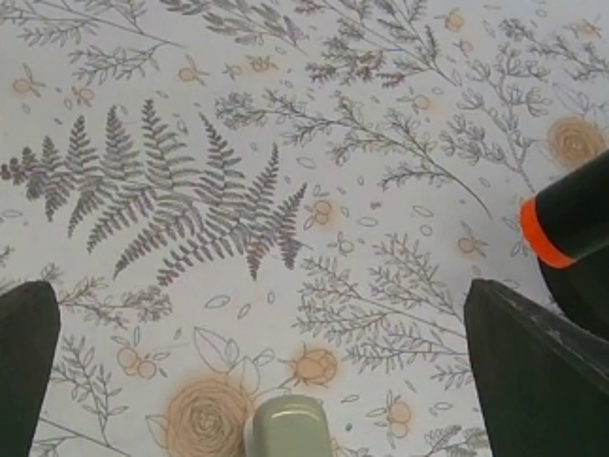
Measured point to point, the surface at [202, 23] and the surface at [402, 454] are 25.5 cm apart.
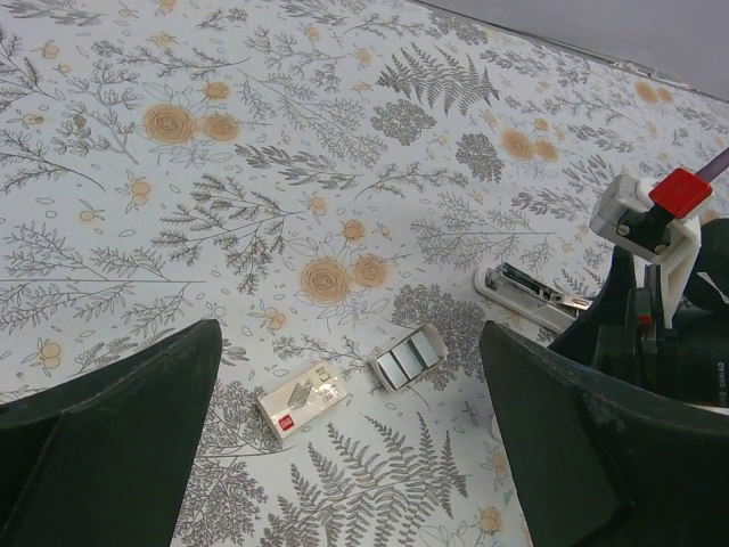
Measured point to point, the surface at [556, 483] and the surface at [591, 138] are 55.8 cm apart.
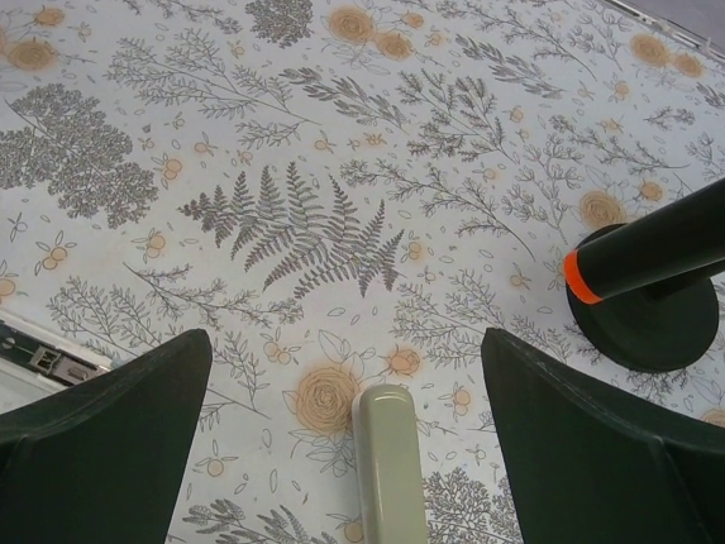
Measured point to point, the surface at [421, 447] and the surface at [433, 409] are 2.5 cm apart.
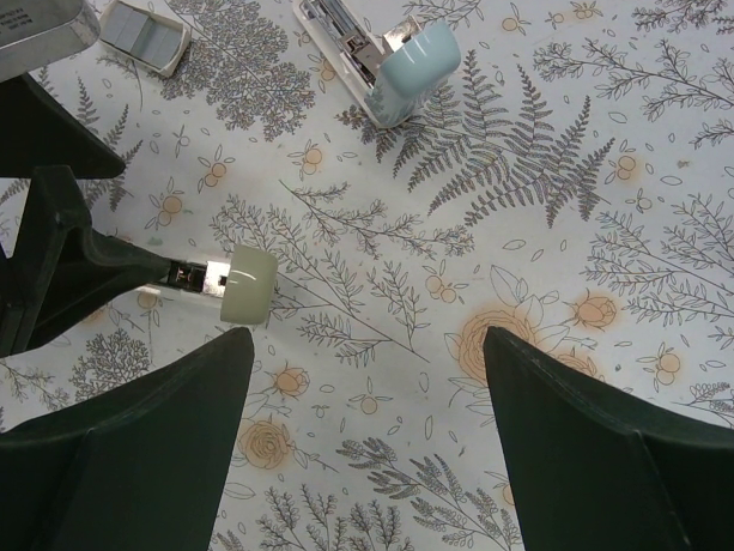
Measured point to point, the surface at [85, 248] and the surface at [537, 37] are 25.9 cm apart.
